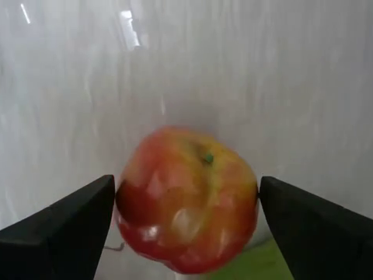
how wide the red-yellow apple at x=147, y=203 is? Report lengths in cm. roughly 5.8cm
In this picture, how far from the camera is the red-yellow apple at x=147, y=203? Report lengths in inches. roughly 3.7in
